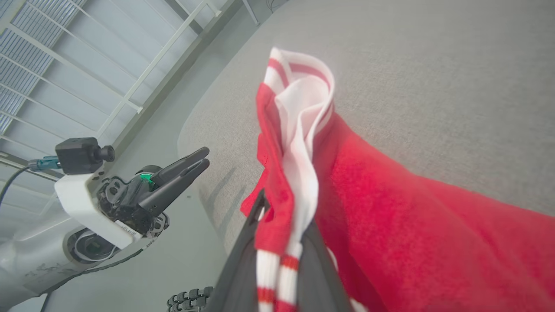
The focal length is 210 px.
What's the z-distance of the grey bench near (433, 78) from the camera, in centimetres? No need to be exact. 20cm
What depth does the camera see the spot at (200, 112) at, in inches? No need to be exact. 20in
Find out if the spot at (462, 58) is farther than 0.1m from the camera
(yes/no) yes
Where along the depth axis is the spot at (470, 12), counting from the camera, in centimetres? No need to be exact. 22cm
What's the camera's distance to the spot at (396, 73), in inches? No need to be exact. 9in
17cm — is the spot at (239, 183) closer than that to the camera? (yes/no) no
